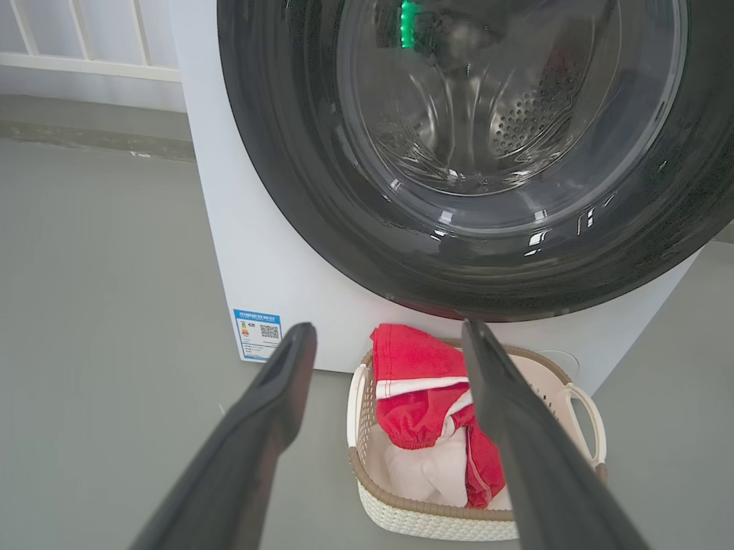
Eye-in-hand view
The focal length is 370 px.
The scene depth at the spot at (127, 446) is 482 millimetres.
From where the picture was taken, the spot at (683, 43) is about 296 millimetres away.
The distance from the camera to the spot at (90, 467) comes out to 456 millimetres.
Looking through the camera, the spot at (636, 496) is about 529 millimetres away.
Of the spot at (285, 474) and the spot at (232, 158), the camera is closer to the spot at (232, 158).
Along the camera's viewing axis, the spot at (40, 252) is 704 millimetres out.
